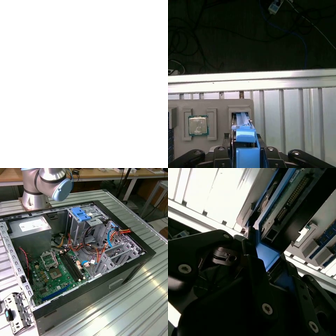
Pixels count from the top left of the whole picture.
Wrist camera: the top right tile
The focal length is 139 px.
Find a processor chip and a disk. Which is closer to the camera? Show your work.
Processor chip: pixel (198, 125), depth ≈ 25.6 cm
Disk: pixel (245, 134), depth ≈ 12.5 cm
Depths: 12.5 < 25.6
Answer: disk
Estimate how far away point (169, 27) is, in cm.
110.4
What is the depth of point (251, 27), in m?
1.109
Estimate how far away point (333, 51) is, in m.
1.129
